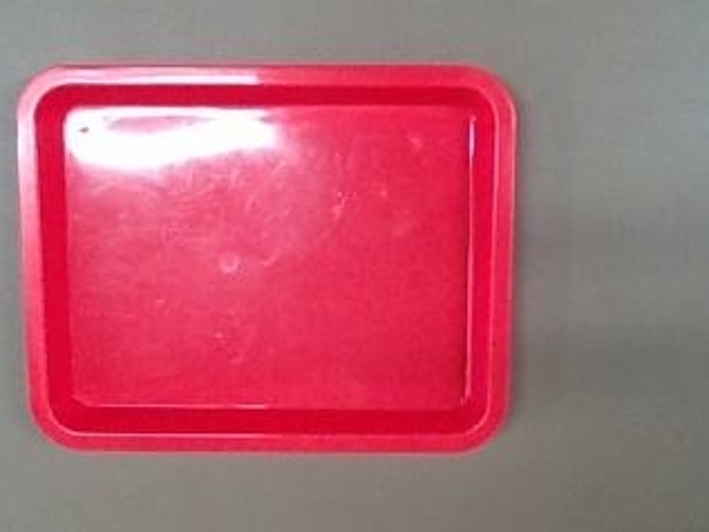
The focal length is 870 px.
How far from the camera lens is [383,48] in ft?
1.981

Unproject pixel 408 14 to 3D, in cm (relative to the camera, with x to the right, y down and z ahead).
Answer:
(3.7, -17.3, 60.2)

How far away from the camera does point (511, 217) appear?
592mm

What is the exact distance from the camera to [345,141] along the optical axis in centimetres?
60.9

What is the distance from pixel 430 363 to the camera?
62.7cm

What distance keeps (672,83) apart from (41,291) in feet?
1.512

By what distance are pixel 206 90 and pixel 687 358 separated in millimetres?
392

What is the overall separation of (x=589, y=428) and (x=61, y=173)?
0.421 meters

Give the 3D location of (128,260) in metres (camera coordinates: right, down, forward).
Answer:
(-0.161, -0.004, 0.616)

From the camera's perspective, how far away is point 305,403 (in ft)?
2.065

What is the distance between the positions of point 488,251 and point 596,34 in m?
0.168

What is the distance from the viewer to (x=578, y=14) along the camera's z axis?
23.75 inches

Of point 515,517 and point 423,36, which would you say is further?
point 515,517

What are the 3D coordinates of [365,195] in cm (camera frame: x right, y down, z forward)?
(0.8, -4.9, 61.4)

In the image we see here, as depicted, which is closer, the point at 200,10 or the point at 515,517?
the point at 200,10

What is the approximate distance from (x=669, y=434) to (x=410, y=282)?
8.82 inches

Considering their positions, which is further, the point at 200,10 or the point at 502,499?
the point at 502,499

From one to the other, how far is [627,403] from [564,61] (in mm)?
250

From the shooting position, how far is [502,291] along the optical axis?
1.958ft

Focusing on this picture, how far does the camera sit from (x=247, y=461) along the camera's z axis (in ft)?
2.086

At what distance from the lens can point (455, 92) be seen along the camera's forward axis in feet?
1.927
